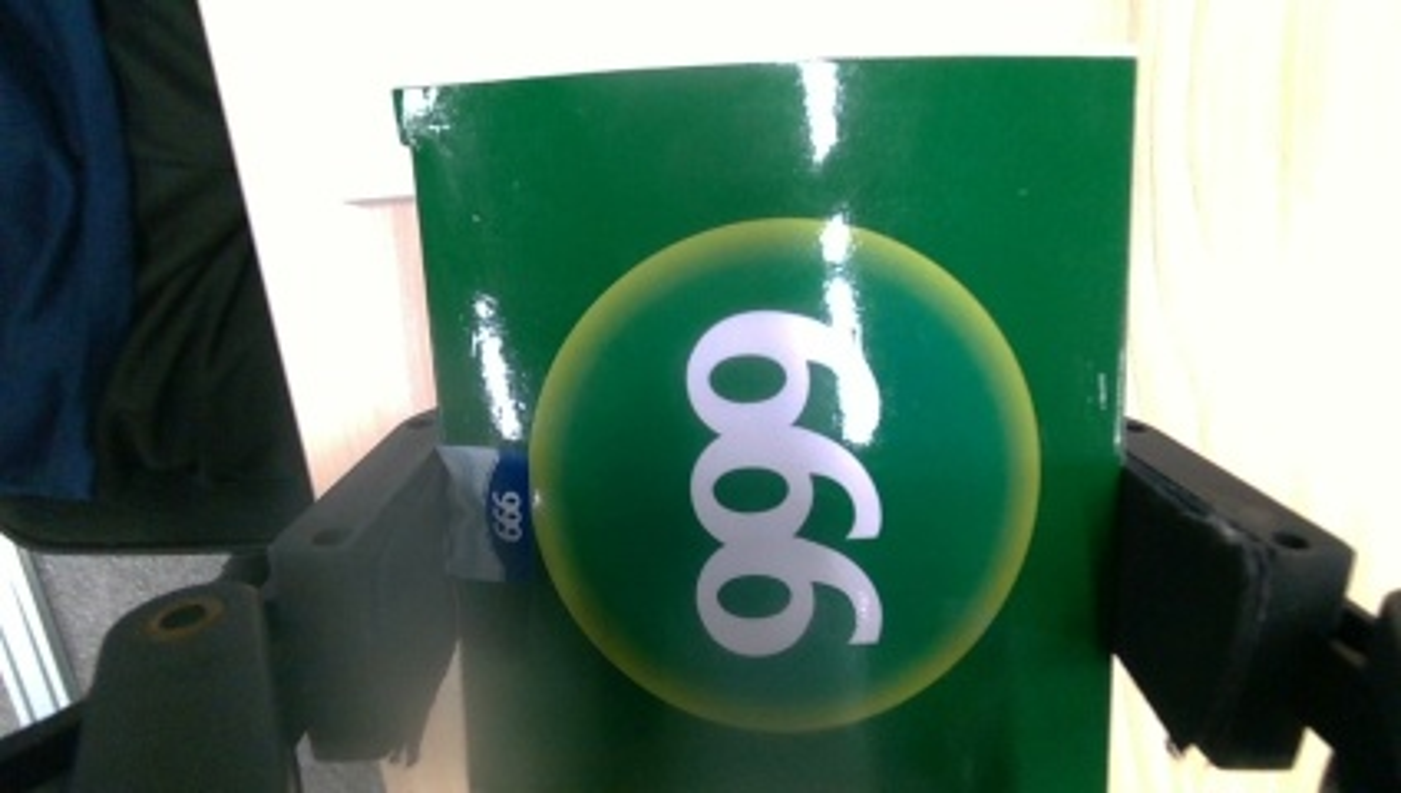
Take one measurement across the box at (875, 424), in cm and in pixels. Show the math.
True size ≈ 7.5 cm
Endpoints: (444, 424), (1118, 424)
Size in the image = 1118 - 444 = 674 px
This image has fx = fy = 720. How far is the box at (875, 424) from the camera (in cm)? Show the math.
Distance = focal length · true size / size in the image = 720 · 7.5 / 674 = 8.0 cm
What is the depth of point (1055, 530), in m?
0.080
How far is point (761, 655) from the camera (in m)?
0.080
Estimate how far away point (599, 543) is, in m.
0.080
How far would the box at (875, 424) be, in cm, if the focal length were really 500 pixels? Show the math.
Distance = focal length · true size / size in the image = 500 · 7.5 / 674 = 5.6 cm
